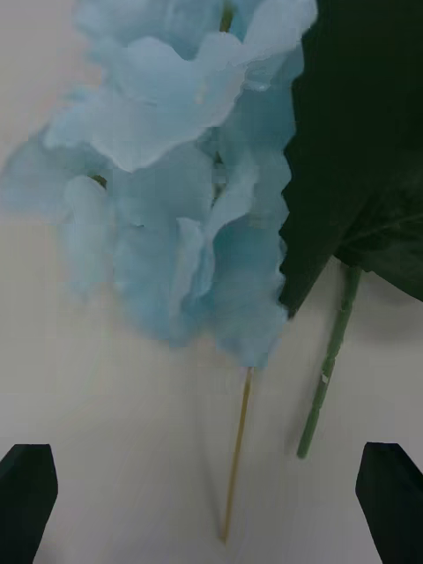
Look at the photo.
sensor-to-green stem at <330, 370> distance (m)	0.20
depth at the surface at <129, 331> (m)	0.19
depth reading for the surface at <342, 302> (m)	0.20
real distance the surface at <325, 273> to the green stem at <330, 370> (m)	0.06
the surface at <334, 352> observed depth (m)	0.20
